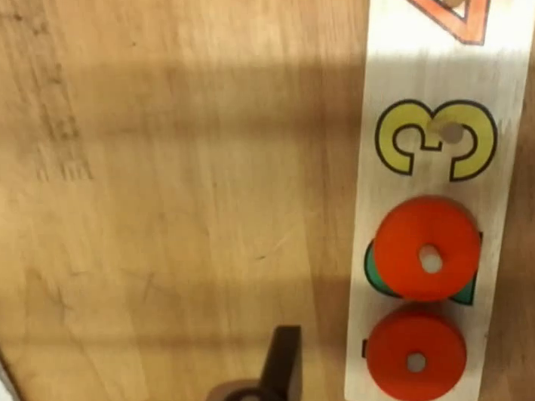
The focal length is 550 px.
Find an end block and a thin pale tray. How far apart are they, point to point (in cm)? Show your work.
End block: at (416, 385), depth ≈ 20.6 cm
Thin pale tray: at (405, 78), depth ≈ 19.4 cm
Offset in the image plane ≈ 11.0 cm
Depth offset = 20.6 − 19.4 = 1.2 cm
Straight-line distance = √(offset in the image plane² + depth offset²) = √(11.0² + 1.2²) = 11.1 cm
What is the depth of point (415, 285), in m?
0.191
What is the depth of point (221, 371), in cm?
23.2
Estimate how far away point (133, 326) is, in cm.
22.8
